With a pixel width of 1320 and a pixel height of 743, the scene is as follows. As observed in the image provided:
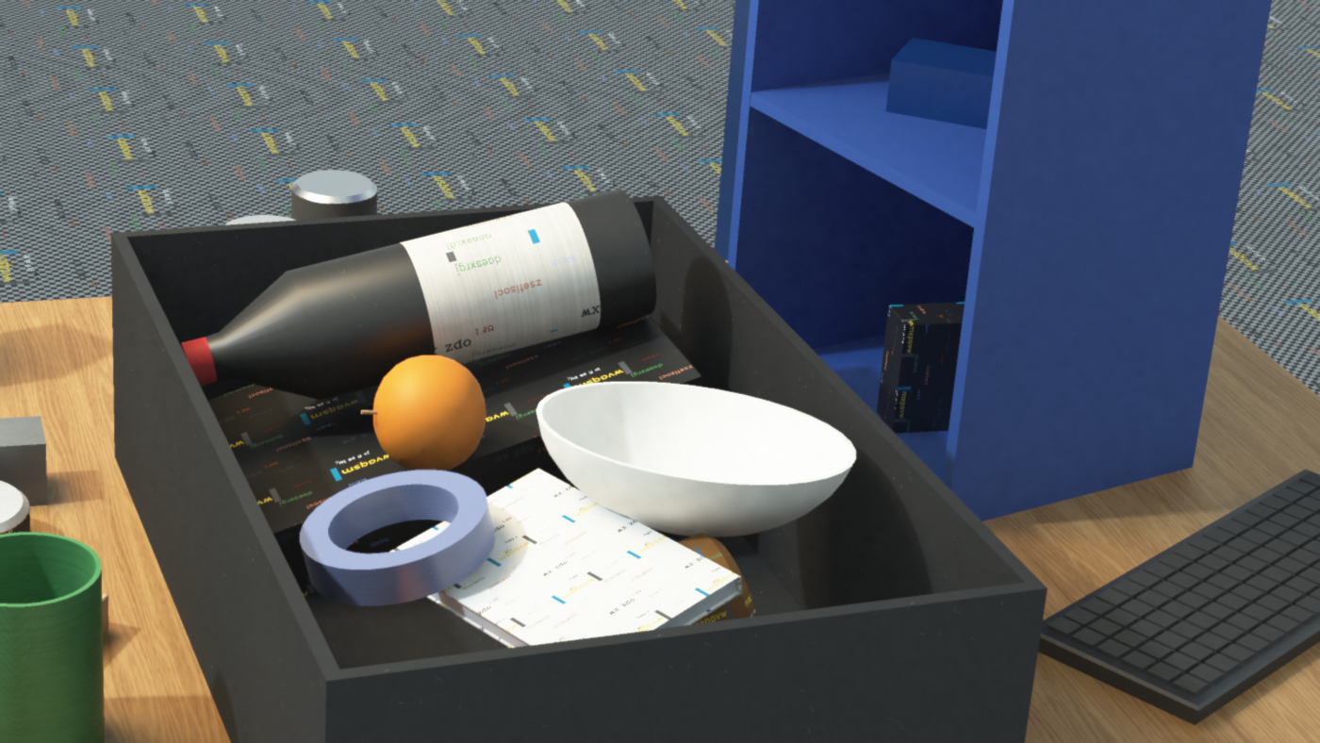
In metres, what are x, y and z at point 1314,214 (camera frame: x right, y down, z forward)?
(1.283, -0.308, 5.244)

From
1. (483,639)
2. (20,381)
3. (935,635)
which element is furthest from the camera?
(20,381)

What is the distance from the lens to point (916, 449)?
1.966 metres

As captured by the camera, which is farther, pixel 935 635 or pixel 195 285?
pixel 195 285

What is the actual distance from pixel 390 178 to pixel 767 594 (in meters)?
3.392

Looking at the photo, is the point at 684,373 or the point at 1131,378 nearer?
the point at 684,373

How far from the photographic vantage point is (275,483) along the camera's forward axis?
1.740m

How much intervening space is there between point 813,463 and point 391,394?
0.880ft

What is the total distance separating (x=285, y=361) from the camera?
1735mm

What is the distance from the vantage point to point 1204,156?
1870 millimetres

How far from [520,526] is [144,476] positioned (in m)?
0.344

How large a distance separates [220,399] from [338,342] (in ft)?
0.512

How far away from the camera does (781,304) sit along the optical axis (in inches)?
81.98

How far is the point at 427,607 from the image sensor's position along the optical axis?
172.0 centimetres

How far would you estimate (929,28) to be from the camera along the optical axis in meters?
2.056

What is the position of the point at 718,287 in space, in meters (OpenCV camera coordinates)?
(0.041, -0.058, 1.840)

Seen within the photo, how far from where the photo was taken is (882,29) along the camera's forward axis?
79.93 inches

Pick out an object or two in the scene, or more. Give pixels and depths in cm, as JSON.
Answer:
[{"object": "book", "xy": [578, 570], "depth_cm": 150.6}]
